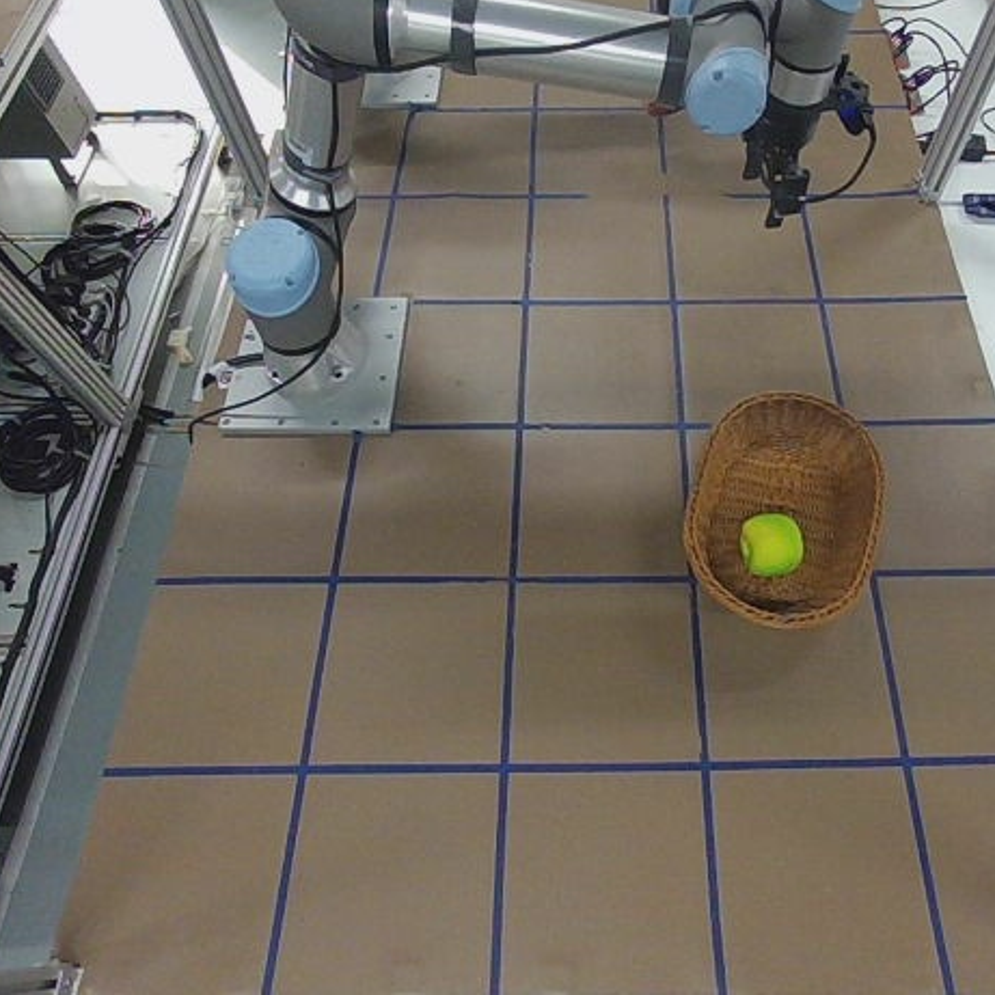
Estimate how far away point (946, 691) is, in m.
0.985
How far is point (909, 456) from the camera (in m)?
1.152
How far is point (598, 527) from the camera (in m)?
1.103
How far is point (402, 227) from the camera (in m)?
1.387
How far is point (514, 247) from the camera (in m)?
1.364
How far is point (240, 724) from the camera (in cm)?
97.6
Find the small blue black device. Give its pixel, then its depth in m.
(974, 203), 1.496 m
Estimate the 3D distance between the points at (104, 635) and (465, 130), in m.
1.418
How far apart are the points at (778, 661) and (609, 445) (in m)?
0.384
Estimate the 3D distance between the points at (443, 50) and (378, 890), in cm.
87.8
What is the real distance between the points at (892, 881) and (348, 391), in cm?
96.3
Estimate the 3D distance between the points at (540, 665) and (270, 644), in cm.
35.1
